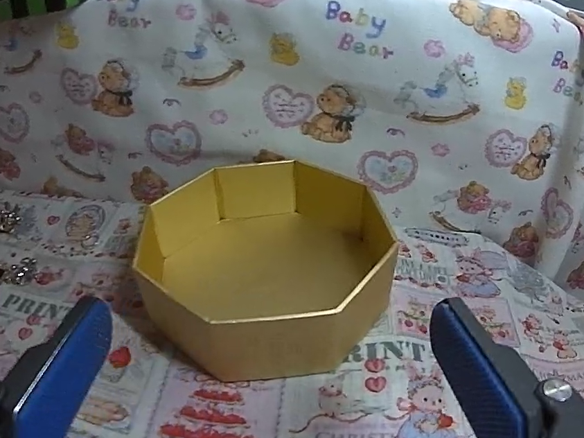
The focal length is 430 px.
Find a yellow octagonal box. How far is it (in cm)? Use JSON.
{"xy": [269, 264], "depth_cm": 23.2}
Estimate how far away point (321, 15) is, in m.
0.201
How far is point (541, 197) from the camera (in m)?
0.242
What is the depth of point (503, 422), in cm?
6.4
